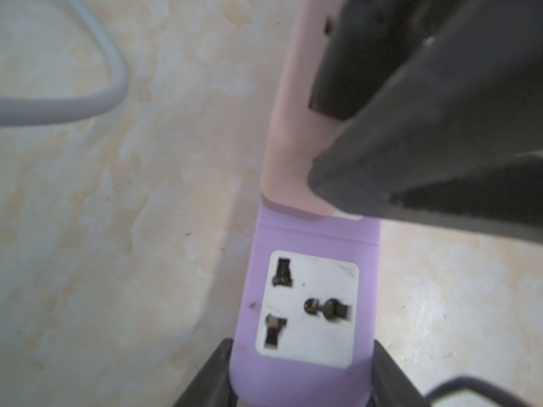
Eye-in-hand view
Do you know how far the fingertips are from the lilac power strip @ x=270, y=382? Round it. approximately 0.03 metres
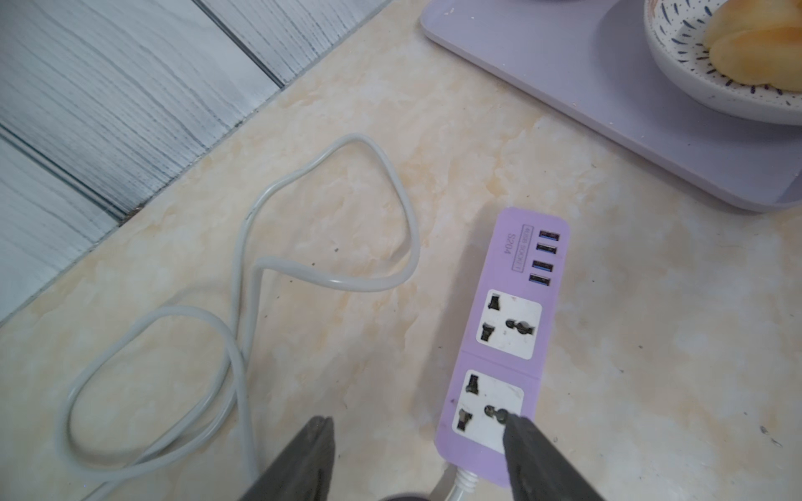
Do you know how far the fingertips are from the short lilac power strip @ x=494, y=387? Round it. approximately 0.07 metres
